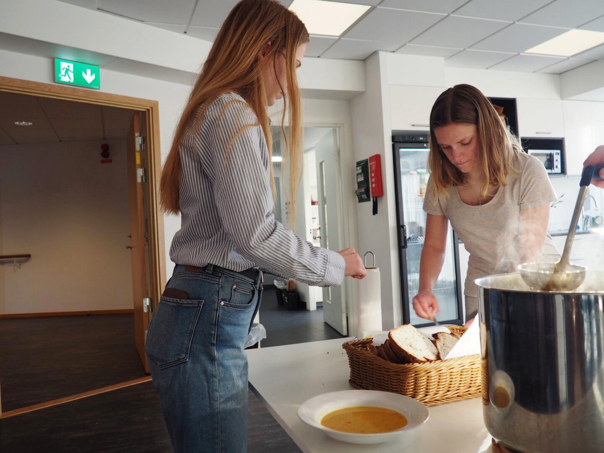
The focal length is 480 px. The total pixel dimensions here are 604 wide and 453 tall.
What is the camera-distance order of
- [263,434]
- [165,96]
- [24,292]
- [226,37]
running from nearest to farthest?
[226,37]
[263,434]
[165,96]
[24,292]

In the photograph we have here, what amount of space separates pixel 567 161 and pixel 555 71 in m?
0.97

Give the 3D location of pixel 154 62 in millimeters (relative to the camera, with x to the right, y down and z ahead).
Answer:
(-1061, -1182, 3449)

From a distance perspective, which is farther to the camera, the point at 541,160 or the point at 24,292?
the point at 24,292

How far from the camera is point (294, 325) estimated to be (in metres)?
5.52

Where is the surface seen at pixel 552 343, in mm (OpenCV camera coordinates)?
(292, 136, 556)

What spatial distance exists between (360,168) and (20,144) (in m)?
5.29

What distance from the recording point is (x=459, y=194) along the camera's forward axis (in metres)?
1.54

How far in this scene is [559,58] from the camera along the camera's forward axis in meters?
4.66

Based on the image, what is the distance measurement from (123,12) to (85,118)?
2.92 meters

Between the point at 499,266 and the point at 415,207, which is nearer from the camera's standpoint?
the point at 499,266

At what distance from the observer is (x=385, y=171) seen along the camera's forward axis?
4270 mm

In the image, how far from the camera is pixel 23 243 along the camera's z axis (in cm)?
702

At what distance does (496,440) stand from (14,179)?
25.6 feet

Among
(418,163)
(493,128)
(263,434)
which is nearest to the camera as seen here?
(493,128)

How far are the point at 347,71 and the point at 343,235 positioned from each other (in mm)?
1614

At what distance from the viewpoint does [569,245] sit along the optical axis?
68 centimetres

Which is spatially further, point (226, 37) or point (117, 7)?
point (117, 7)

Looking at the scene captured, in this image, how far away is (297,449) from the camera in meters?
2.56

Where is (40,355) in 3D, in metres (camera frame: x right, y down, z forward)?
(-2.58, 1.27, 4.71)

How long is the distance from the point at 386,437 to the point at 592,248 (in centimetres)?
58

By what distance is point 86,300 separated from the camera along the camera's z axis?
7.12 meters

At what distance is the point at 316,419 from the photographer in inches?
31.0
